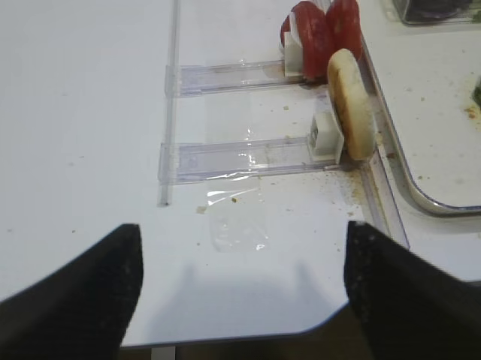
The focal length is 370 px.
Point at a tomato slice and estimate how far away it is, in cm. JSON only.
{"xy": [343, 13], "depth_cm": 33.7}
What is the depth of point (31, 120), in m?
0.369
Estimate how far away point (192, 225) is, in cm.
29.6
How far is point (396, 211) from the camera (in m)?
0.291
